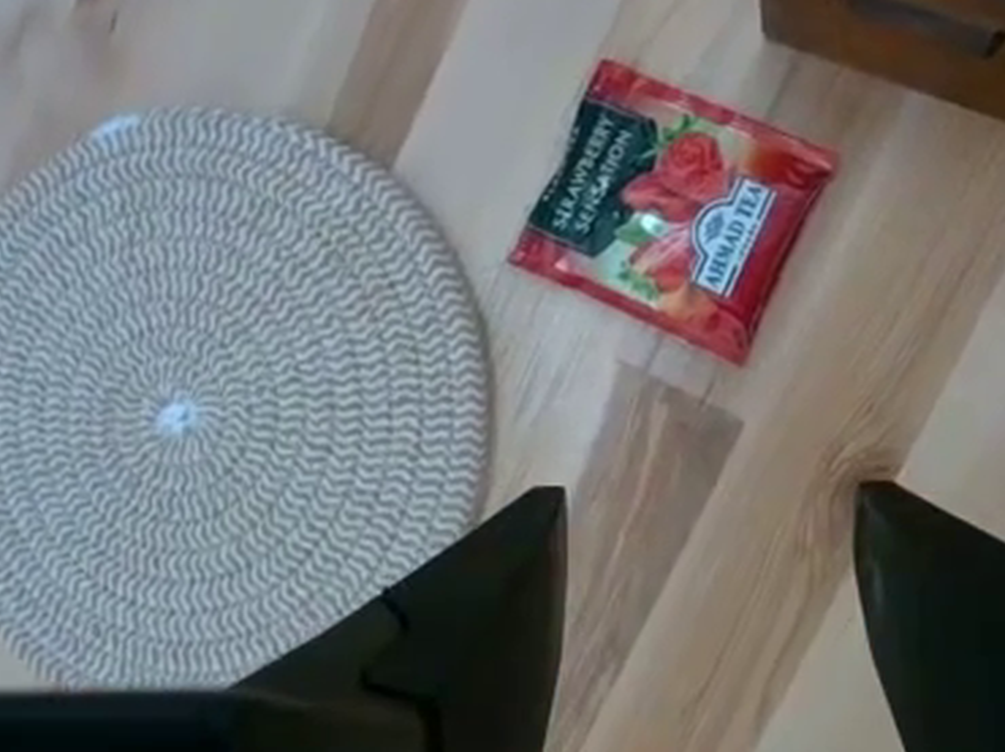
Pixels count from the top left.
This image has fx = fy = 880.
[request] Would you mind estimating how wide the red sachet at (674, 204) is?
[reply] 6.9 centimetres
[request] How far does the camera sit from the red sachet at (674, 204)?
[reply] 25.0 centimetres
